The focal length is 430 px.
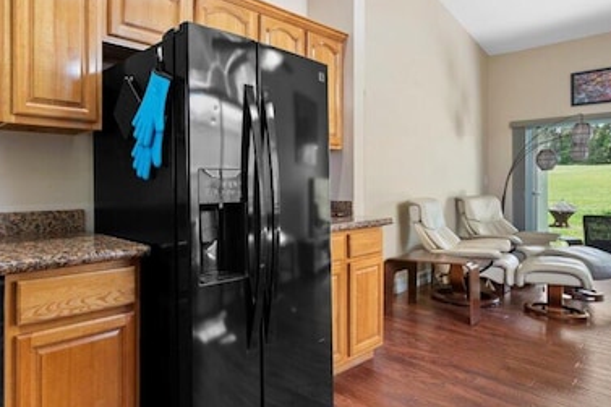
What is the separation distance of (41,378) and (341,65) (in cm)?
279

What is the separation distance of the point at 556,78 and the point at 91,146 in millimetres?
6140

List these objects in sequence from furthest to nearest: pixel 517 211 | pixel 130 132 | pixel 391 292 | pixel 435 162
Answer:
pixel 517 211, pixel 435 162, pixel 391 292, pixel 130 132

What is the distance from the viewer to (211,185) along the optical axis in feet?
5.35

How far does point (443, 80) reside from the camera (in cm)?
572

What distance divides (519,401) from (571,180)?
15.0ft

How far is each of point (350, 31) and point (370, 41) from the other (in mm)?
1271

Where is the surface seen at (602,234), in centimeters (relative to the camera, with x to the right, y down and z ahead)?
(337, 33, 592)

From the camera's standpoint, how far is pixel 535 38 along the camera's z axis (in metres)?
6.30

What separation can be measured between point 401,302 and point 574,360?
1.53 metres

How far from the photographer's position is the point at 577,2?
5.42 meters

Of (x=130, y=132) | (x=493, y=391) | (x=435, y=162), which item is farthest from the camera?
(x=435, y=162)

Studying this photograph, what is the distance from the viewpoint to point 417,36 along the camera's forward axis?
515 centimetres

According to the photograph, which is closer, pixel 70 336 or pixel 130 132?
pixel 70 336

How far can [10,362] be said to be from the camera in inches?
50.2

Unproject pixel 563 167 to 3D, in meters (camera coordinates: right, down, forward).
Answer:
(3.26, -0.49, 6.45)

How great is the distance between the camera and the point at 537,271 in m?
4.28

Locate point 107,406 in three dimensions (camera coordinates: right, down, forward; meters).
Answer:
(-0.75, 0.76, 1.56)

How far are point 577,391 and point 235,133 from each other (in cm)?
248

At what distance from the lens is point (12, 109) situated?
1.55m

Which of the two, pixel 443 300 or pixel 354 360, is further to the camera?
pixel 443 300

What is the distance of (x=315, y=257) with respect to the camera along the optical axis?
2.12m

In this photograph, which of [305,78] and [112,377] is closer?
[112,377]
